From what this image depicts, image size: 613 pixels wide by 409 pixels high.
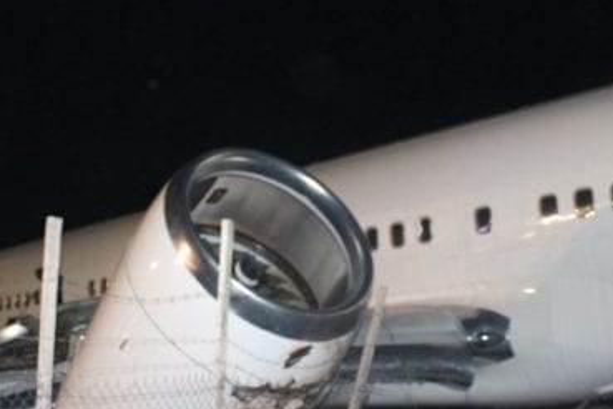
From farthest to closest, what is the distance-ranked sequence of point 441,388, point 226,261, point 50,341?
point 441,388 > point 226,261 > point 50,341

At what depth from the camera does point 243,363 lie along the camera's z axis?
5.30 m

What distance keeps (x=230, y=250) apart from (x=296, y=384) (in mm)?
1133

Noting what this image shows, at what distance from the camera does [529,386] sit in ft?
25.6

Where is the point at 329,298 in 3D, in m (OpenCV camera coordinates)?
(0.18, 0.73, 6.75)

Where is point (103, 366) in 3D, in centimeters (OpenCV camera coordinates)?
(-131, 105, 555)

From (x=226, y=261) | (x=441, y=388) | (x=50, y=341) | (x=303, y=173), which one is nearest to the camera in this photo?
(x=50, y=341)

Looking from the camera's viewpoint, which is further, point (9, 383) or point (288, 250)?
point (288, 250)

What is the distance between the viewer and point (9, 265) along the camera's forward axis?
48.7 ft

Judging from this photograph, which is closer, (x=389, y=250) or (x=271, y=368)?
(x=271, y=368)

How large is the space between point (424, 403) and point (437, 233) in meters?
1.65

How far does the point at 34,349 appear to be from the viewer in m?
9.33

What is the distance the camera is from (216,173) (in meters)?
6.23

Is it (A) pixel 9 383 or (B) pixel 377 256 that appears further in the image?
(B) pixel 377 256

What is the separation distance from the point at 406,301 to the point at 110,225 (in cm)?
622

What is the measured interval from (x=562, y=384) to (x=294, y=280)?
261 centimetres

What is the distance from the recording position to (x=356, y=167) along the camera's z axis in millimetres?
10043

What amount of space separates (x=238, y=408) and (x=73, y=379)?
3.75 ft

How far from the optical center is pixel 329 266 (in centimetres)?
675

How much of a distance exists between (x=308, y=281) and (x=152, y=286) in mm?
1780

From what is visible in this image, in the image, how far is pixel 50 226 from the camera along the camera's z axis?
12.6ft

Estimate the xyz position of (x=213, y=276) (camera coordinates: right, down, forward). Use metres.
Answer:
(-0.57, 0.44, 5.28)

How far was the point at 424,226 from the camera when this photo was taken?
871cm
